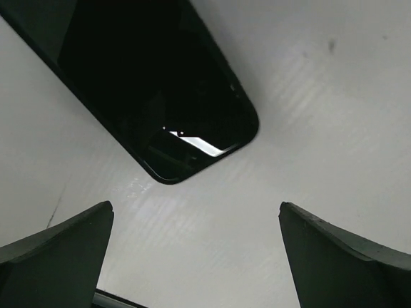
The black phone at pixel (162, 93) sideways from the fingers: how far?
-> 18 mm left
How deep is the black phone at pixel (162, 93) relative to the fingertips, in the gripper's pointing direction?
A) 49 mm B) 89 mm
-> A
